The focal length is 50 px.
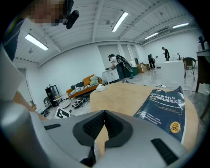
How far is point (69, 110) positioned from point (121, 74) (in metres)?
2.05

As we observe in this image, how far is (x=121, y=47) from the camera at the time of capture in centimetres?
298.8

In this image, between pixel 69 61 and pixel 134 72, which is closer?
pixel 69 61

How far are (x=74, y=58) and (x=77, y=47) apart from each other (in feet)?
2.38

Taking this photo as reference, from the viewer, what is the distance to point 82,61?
2433 millimetres

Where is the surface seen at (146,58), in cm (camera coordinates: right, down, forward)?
(424.2, -280.6, 384.0)

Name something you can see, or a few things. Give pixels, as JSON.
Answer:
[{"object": "book", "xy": [163, 113]}]

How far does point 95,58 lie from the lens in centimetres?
261.4

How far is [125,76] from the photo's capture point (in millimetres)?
1797

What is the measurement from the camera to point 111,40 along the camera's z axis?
2.65 meters

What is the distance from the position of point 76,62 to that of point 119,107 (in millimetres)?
2970

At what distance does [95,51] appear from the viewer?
2.54 m

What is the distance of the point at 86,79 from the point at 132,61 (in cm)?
376.2

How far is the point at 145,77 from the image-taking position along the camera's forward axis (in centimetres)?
200.9

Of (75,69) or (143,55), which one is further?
(143,55)

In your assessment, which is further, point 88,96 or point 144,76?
point 144,76

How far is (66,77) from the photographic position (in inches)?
90.59

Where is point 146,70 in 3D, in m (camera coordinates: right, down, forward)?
(3.205, -1.129, 3.118)
